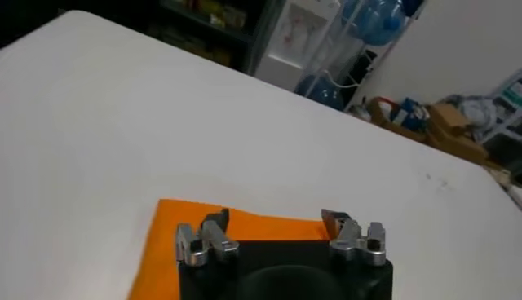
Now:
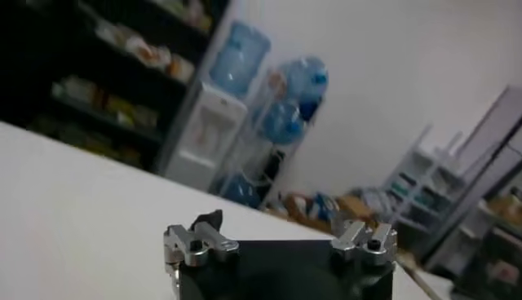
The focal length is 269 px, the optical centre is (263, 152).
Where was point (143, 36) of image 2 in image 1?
out of view
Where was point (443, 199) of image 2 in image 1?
out of view
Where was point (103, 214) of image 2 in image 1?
[251, 113]
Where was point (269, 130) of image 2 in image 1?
[362, 27]
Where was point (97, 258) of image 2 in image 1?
[257, 144]
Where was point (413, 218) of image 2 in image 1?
out of view
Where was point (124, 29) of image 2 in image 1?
out of view
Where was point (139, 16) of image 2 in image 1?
out of view
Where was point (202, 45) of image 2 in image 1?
out of view
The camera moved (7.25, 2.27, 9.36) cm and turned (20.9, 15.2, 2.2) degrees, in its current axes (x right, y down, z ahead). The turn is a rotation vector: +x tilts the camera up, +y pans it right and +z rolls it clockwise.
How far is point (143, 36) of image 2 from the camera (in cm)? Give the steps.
Match in image 1: out of view, so can't triangulate
Depth by eye ≈ 147.3 cm
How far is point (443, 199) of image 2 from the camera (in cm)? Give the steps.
Match in image 1: out of view, so can't triangulate
Depth by eye ≈ 247.8 cm
